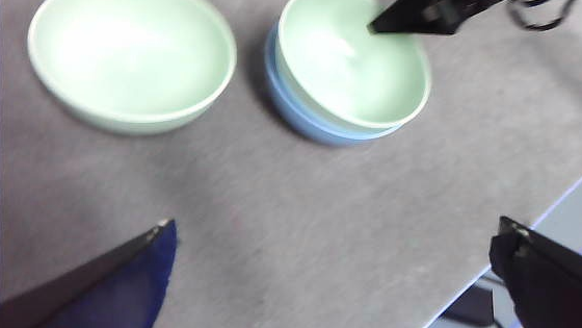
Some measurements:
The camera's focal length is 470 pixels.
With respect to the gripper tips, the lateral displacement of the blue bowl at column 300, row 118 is 3.0cm to the left.
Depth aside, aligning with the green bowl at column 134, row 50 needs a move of 17.0cm to the left and 0.2cm up.
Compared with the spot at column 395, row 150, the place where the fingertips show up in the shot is lower.
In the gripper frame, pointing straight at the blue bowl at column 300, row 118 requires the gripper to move down.
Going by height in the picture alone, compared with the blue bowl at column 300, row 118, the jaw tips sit lower.
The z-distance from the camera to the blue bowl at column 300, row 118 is 38.7cm.
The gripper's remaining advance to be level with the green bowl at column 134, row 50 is 28.3cm.
